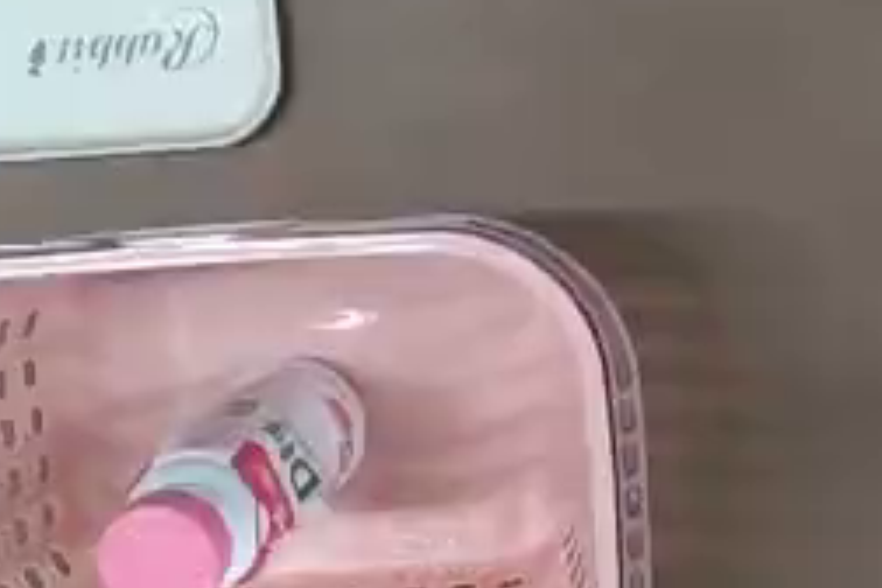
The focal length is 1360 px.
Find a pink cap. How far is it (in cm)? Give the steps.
Pixel: (162, 558)
Endpoints: (99, 556), (229, 556)
Span in the image = 229 - 99 = 130 px
Actual span ≈ 4.0 cm
Distance from the camera = focal length · actual span / span in the image = 1360 · 4.0 / 130 = 41.8 cm
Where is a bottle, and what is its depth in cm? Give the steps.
Pixel: (260, 460)
Endpoints: (178, 439), (279, 540)
Span in the image = √((279 - 178)² + (540 - 439)²) = 143 px
Actual span ≈ 5.1 cm
Distance from the camera = focal length · actual span / span in the image = 1360 · 5.1 / 143 = 48.5 cm
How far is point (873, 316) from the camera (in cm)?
62.8
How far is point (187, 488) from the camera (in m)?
0.450
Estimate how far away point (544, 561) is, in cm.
62.6
